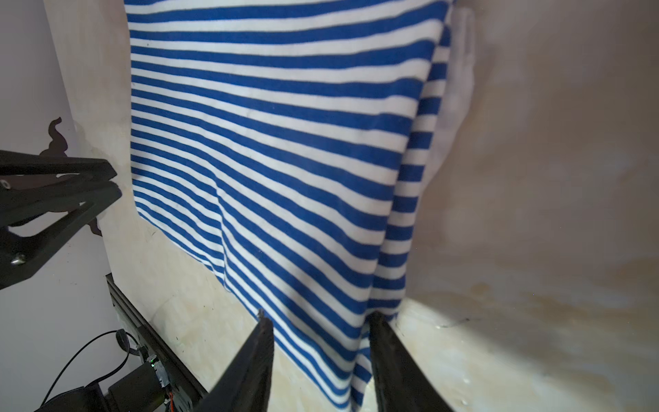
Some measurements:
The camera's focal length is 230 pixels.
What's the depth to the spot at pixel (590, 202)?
65mm
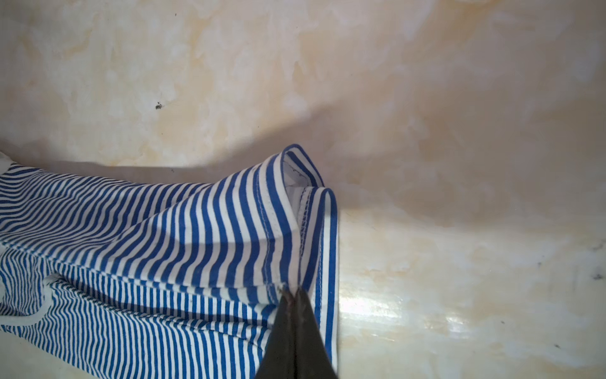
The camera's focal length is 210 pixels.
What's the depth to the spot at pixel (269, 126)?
164mm
